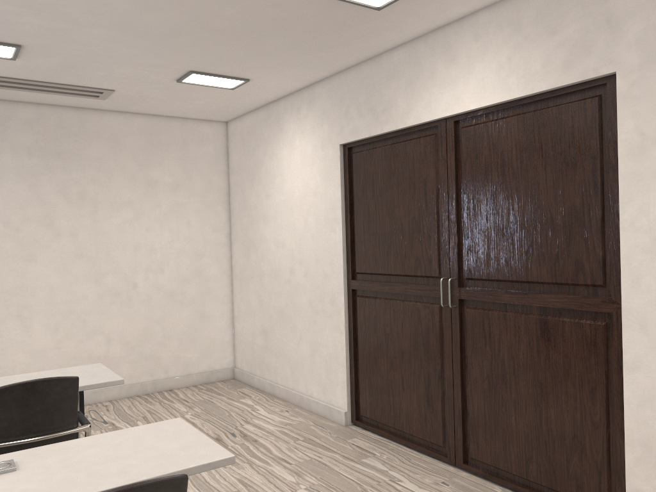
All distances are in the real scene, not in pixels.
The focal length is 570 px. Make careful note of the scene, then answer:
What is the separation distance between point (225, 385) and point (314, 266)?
6.59 ft

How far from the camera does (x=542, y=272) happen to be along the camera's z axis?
322 cm

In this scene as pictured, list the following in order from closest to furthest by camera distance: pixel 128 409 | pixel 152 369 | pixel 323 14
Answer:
pixel 323 14, pixel 128 409, pixel 152 369

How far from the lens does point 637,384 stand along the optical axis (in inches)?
108

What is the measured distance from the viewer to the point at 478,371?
363cm

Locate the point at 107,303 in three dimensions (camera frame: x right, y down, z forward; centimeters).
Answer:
(-223, 58, 573)

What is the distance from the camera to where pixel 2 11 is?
129 inches

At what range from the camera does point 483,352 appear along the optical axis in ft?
11.8

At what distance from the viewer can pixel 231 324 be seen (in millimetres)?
6503

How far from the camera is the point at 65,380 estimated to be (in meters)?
2.77

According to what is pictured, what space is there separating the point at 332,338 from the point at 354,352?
0.27 meters

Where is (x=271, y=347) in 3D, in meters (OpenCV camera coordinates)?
(-0.58, 1.03, 5.79)

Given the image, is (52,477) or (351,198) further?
(351,198)

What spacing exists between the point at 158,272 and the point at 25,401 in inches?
133

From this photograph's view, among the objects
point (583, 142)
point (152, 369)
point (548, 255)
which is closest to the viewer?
point (583, 142)

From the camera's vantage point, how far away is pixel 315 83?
4.97m

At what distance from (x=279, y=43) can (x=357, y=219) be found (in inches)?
58.4

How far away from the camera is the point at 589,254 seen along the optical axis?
2985mm

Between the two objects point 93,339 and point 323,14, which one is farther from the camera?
point 93,339

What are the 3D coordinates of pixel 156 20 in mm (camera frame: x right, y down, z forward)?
(-1050, -1381, 3481)

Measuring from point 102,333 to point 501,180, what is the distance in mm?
4212

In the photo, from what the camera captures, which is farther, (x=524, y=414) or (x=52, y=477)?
(x=524, y=414)

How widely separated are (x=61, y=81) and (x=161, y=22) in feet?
5.52
